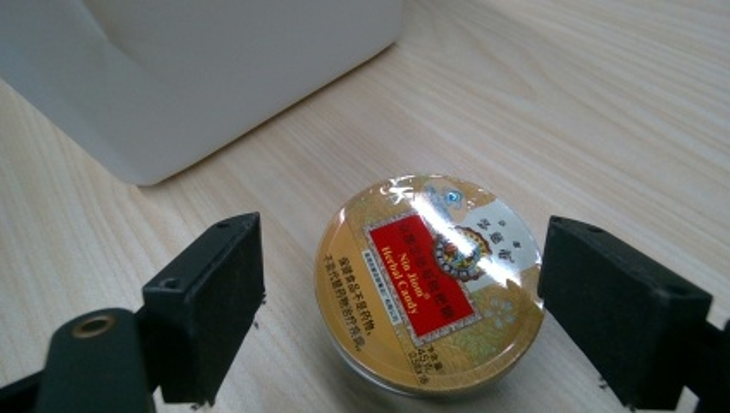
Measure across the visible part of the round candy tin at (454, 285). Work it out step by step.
Real span ~ 6.5 cm
Edges: (315, 285), (536, 285)
Span in pixels = 536 - 315 = 221 px
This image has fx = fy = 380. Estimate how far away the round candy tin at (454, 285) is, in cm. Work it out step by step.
Distance from the camera = focal length * real span / span in pixels = 380 * 6.5 / 221 = 11.2 cm
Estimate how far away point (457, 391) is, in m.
0.097
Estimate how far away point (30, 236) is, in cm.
16.2
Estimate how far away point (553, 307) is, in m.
0.097
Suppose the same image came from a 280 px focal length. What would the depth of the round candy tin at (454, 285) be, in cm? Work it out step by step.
Distance from the camera = focal length * real span / span in pixels = 280 * 6.5 / 221 = 8.2 cm
